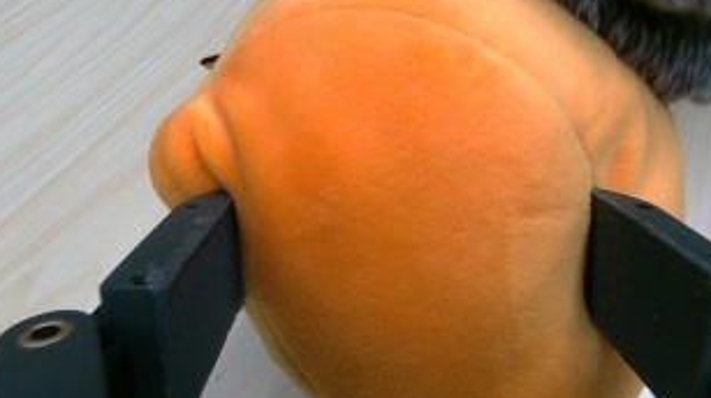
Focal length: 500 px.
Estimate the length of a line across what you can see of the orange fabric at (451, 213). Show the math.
Real span ≈ 8.3 cm
Opposite edges: (236, 37), (598, 333)
Span in the image = √((598 − 236)² + (333 − 37)²) = 468 px
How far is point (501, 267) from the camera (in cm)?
7.9
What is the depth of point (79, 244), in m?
0.195
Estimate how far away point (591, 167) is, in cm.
8.7
